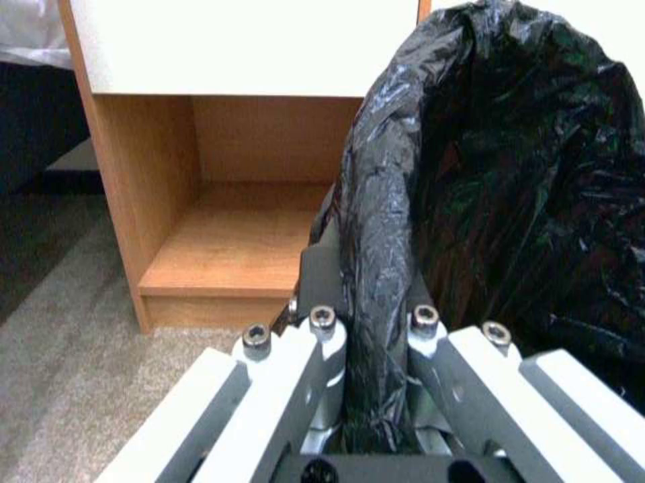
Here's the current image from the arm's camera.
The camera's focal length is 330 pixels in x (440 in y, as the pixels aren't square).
* **the point at [484, 424] camera range:** 7.2 centimeters.
* **depth at the point at [353, 86]:** 34.9 centimeters.
* **the point at [180, 442] depth value:** 6.5 centimeters.
* **estimated 3D distance, the point at [382, 309] to the point at [354, 301]:** 1.0 centimeters.
* **the point at [354, 301] distance to camera:** 9.7 centimeters.
